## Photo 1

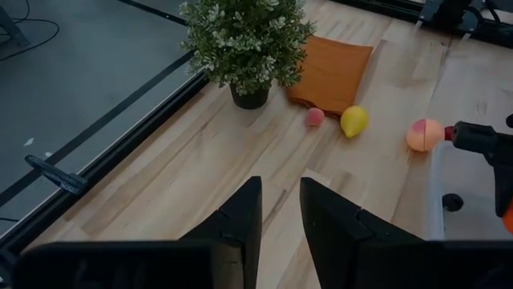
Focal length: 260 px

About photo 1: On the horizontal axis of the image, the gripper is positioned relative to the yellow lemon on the left.
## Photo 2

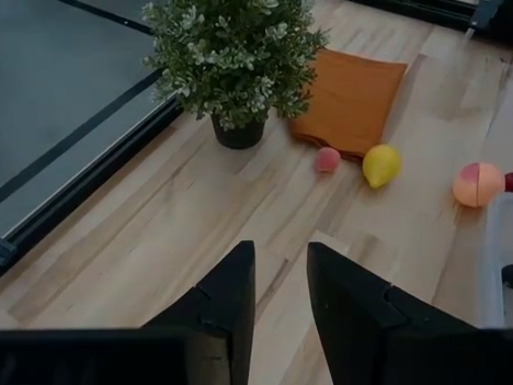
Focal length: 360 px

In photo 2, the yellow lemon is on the right.
